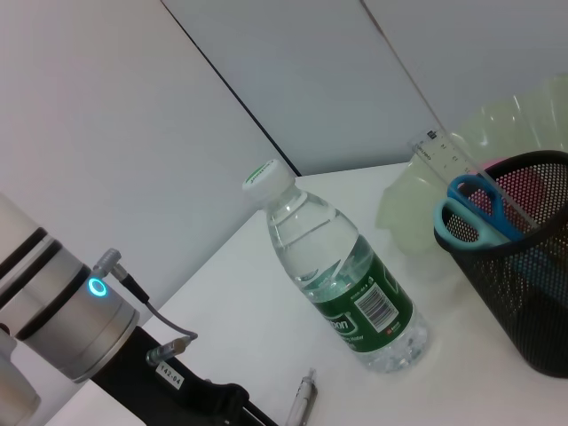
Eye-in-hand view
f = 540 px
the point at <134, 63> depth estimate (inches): 32.9
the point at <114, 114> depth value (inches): 32.4
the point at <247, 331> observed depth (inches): 23.7
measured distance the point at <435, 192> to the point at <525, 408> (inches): 9.6
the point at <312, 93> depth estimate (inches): 29.7
